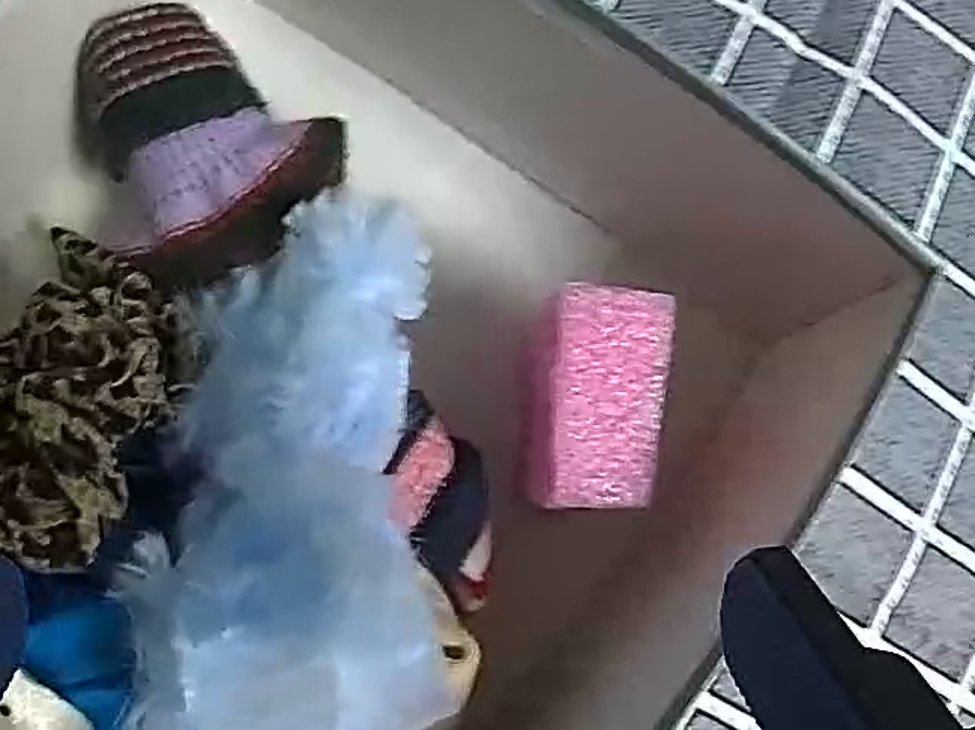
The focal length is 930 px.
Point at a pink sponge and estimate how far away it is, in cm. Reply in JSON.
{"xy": [600, 358], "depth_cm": 18.9}
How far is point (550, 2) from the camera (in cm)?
18.2
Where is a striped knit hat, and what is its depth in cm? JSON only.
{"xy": [175, 120], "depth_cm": 22.5}
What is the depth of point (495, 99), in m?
0.247
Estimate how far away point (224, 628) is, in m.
0.146
